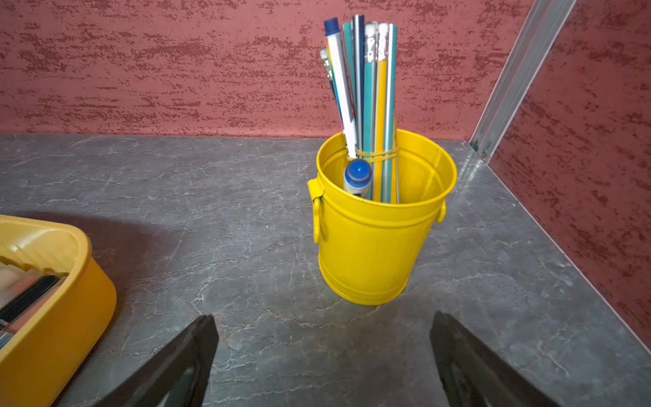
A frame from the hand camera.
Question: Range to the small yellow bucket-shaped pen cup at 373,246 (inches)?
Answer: From the viewpoint of this photo, the small yellow bucket-shaped pen cup at 373,246 is 6.0 in away.

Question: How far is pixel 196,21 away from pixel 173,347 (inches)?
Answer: The distance from pixel 196,21 to pixel 173,347 is 16.5 in.

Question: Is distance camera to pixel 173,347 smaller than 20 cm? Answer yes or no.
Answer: Yes

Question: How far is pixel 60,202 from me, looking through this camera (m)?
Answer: The camera sees pixel 60,202 at a depth of 0.291 m.

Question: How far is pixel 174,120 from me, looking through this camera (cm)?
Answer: From the viewpoint of this photo, pixel 174,120 is 43.9 cm away.

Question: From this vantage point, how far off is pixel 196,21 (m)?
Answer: The z-distance from the camera to pixel 196,21 is 0.341 m.

